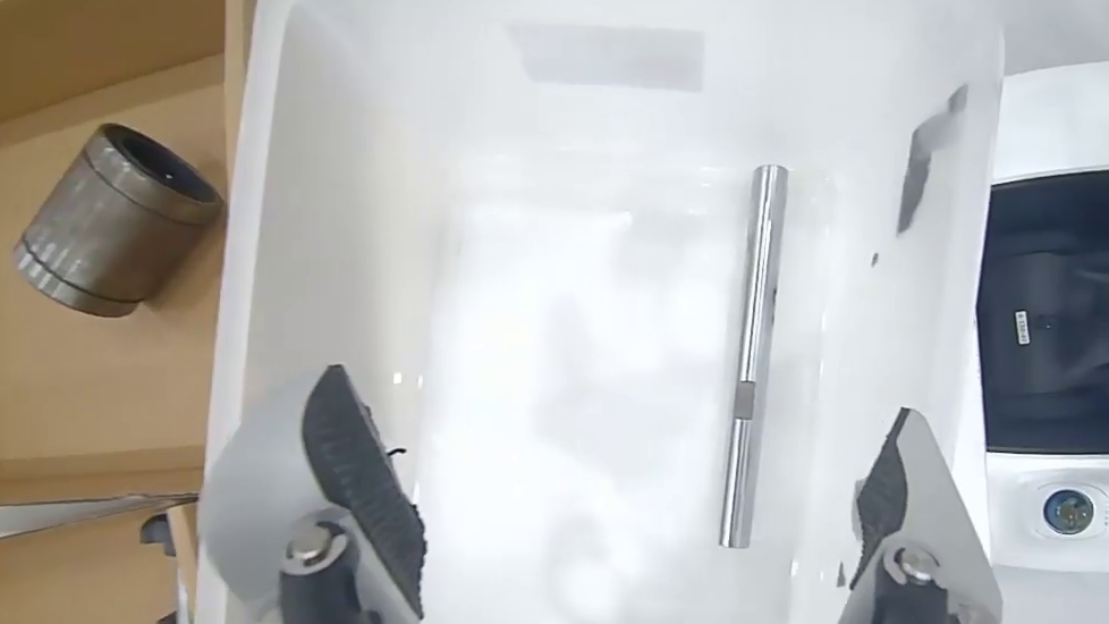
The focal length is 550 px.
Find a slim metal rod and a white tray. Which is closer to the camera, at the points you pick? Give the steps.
Slim metal rod: at (754, 356), depth ≈ 22.4 cm
White tray: at (263, 266), depth ≈ 15.4 cm
Compare the depths: 15.4 < 22.4
Closer to the camera: white tray
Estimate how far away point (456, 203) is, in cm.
24.0
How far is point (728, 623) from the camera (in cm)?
22.7
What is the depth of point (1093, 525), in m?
0.519
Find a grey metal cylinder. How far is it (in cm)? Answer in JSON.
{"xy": [115, 222], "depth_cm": 21.3}
